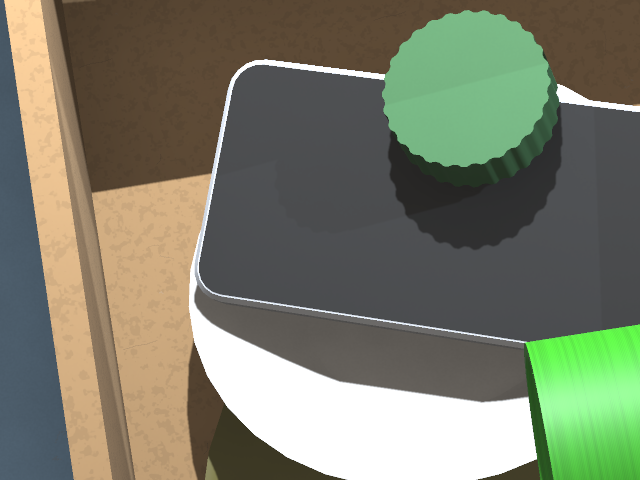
Can you estimate how far point <306, 392> is from the cap at pixel <471, 98>?

Roughly 10.3 cm.

checking depth order, point <44, 14> or point <194, 363> nearer the camera?

It's point <44, 14>.

What's the distance from my viewpoint to the cap at pixel <471, 98>?

About 76.1 cm.

Measure how far point <44, 14> and point <194, 363> are from each other.

About 16.7 cm.

What is the Euclidean distance between point <424, 265> and point <448, 428>?

roughly 4.9 cm

I'd like the distance from the camera to point <386, 262>.

It's roughly 77.8 cm from the lens.

distance from camera to point <15, 3>?

Its depth is about 69.1 cm.

